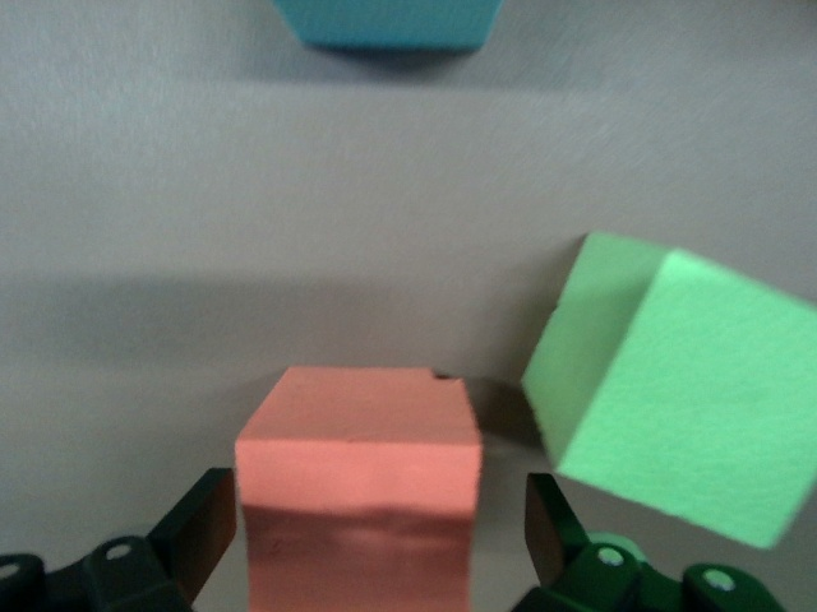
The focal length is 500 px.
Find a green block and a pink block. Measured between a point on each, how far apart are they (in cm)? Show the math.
Green block: pixel (670, 376), depth ≈ 10.9 cm
Pink block: pixel (359, 459), depth ≈ 11.9 cm
Gap in the image plane ≈ 7.3 cm
Depth gap = 11.9 - 10.9 = 1.0 cm
Total distance = sqrt(gap in the image plane^2 + depth gap^2) = sqrt(7.3^2 + 1.0^2) = 7.4 cm
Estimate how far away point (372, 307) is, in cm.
17.4
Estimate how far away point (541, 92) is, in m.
0.158
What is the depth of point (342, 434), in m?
0.123
